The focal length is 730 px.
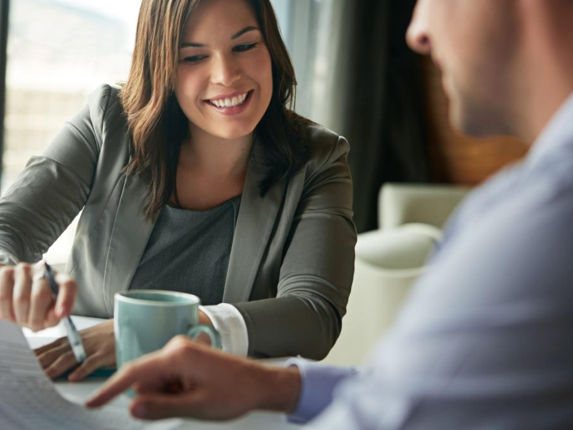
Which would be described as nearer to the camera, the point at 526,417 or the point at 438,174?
the point at 526,417

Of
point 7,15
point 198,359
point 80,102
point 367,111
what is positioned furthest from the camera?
point 367,111

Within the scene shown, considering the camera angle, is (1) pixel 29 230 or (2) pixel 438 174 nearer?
(1) pixel 29 230

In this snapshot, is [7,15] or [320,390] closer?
[320,390]

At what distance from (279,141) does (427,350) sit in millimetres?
1152

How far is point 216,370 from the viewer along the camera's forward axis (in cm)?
73

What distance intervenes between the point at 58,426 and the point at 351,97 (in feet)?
12.0

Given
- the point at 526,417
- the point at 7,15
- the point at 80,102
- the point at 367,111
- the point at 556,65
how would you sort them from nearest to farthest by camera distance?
the point at 526,417, the point at 556,65, the point at 7,15, the point at 80,102, the point at 367,111

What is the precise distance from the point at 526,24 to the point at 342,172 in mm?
1026

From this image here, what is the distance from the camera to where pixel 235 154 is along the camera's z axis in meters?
1.58

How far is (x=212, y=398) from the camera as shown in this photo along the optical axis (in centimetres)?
72

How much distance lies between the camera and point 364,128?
4.34 metres

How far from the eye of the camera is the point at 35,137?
9.33ft

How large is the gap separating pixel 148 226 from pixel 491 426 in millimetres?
1107

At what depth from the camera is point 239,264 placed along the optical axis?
4.61 feet

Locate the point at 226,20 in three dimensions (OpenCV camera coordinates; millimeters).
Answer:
(-122, -394, 1469)

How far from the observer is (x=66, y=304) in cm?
89

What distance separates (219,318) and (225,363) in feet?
0.99

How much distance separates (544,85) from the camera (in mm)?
539

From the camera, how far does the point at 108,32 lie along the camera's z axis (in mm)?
3031

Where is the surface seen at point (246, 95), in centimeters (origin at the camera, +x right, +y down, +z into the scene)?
(-8, -25, 152)

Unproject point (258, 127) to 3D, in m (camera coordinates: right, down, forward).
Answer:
(-0.06, -0.19, 1.62)

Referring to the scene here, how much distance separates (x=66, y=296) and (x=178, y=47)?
0.73 metres
